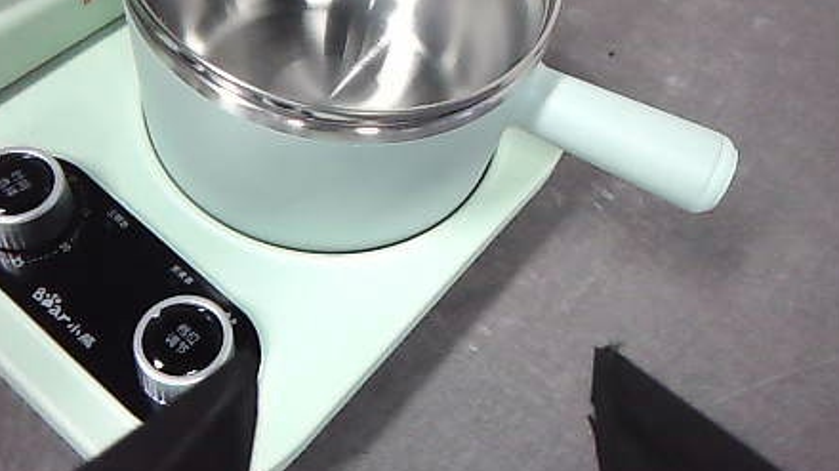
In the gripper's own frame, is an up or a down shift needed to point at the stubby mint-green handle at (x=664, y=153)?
To aim directly at the stubby mint-green handle at (x=664, y=153), the end effector must shift, in its own frame, down.
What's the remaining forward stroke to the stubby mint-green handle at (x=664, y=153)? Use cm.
Roughly 19cm ahead of the tips.
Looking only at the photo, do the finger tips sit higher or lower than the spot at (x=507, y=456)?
In the photo, the finger tips appear higher than the spot at (x=507, y=456).
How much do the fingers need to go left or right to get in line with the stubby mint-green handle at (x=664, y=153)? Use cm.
Roughly 9cm right for the stubby mint-green handle at (x=664, y=153).
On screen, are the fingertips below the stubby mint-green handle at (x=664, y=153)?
Yes.
